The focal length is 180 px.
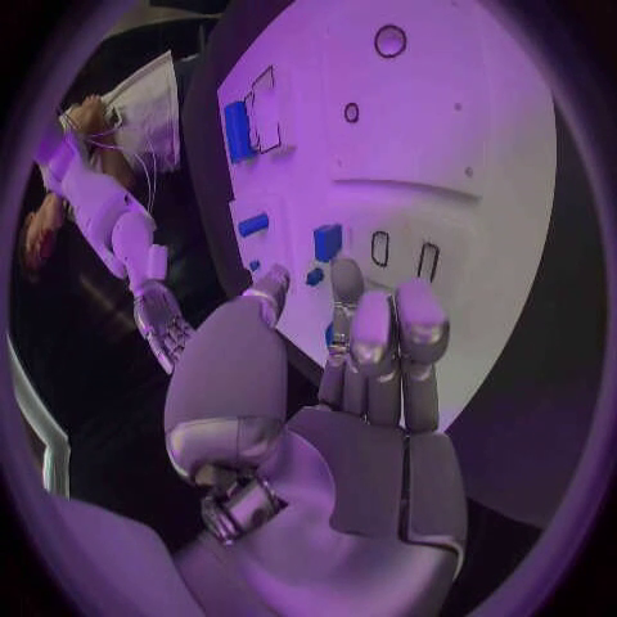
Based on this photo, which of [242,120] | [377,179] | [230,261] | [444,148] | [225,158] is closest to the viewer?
[444,148]

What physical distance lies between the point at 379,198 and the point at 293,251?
0.11 m

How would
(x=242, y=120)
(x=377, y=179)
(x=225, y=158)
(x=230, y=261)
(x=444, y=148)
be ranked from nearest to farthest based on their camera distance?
(x=444, y=148) < (x=377, y=179) < (x=242, y=120) < (x=225, y=158) < (x=230, y=261)

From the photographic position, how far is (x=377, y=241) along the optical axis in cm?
12.0

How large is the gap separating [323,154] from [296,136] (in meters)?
0.03

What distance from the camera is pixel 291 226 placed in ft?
0.60

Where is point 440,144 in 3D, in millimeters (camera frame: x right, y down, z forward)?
(72, -74, 65)

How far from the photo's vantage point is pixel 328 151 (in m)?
0.12

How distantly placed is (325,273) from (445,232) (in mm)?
114

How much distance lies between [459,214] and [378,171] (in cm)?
5.6

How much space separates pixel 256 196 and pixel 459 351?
24.6 centimetres

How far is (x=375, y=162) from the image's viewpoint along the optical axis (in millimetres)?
95

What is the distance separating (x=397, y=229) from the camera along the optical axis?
0.11m

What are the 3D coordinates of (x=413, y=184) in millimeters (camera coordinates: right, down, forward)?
(64, -62, 88)

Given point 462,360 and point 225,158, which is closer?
point 462,360

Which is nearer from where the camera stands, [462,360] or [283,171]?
[462,360]

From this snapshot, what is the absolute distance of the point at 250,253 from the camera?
24.4 centimetres

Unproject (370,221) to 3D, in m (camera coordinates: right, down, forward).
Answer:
(0.043, -0.051, 0.118)

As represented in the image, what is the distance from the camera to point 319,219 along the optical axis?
0.495 ft

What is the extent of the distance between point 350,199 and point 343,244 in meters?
0.03

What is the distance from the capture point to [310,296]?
0.684 ft

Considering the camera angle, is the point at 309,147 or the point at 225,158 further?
the point at 225,158

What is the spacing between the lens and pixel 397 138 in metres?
0.08
